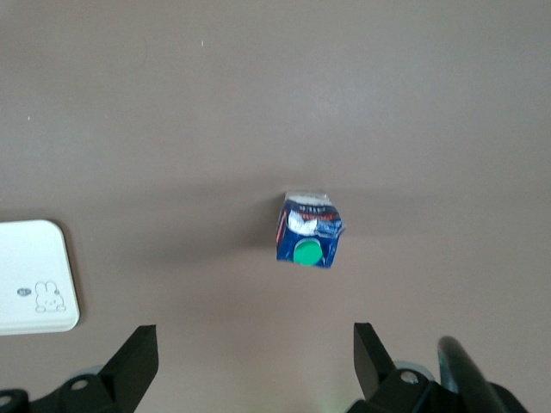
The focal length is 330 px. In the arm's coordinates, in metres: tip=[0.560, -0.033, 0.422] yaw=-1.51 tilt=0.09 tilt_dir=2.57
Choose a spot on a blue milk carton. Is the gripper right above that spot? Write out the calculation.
Blue milk carton: pixel (311, 227)
Going straight down, the gripper lands at: (281, 196)
Error right in the image ≈ 0.040 m
Error up in the image ≈ -0.005 m
Image right, in the arm's axes = (cos(yaw), sin(yaw)) = (cos(-1.51), sin(-1.51)) = (0.061, -0.998)
Image up, in the arm's axes = (-sin(yaw), cos(yaw)) = (0.998, 0.061)
Move = error right × image right + error up × image up = 0.040 × (0.061, -0.998) + (-0.005) × (0.998, 0.061) = (-0.003, -0.040) m
Goal = tip + move = (0.560, -0.033) + (-0.003, -0.040) = (0.557, -0.073) m
Distance to move = √((-0.003)² + (-0.040)²) = 0.040 m
Lined up (within 0.02 m)? 0.040 ≥ 0.02, so no
